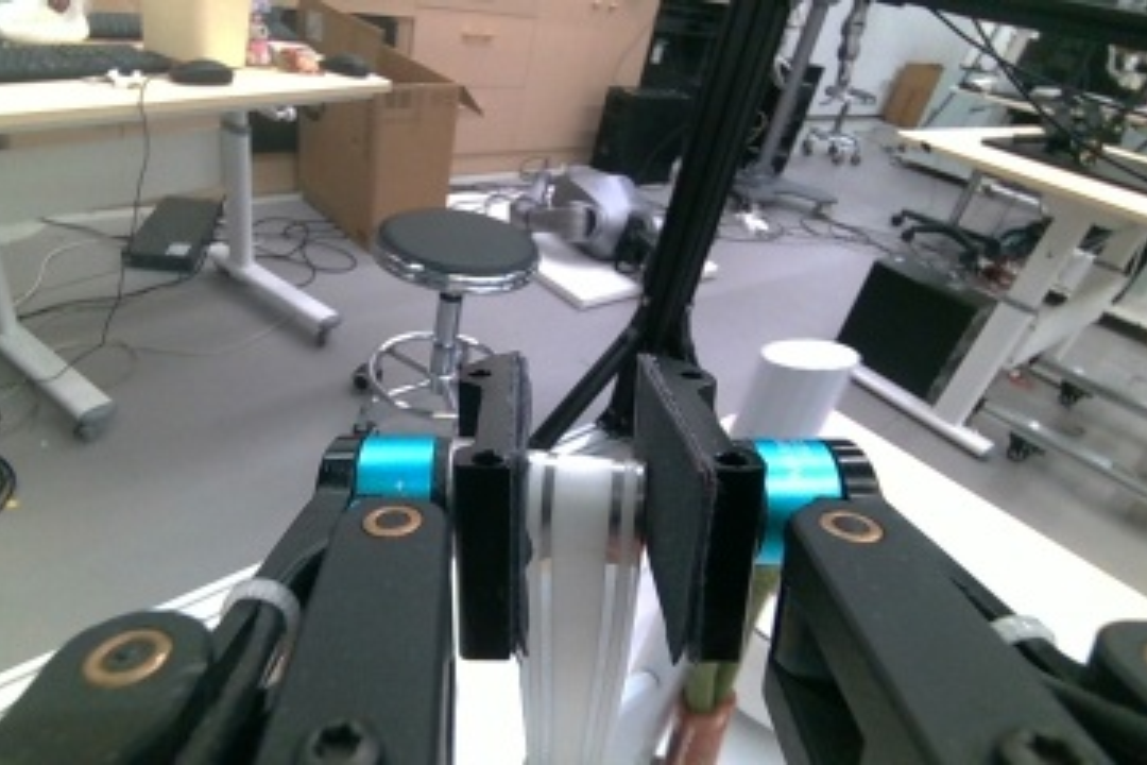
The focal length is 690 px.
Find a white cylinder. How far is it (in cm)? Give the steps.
Position in the image: (807, 368)
Opposite edges: (755, 376), (832, 407)
Size in pixels = √((832 - 755)² + (407 - 376)²) = 83 px
Actual size ≈ 1.8 cm
Distance = focal length × actual size / size in pixels = 690 × 1.8 / 83 = 15.0 cm
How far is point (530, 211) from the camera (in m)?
2.390
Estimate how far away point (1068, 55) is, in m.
2.857
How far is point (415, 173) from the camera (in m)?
2.124
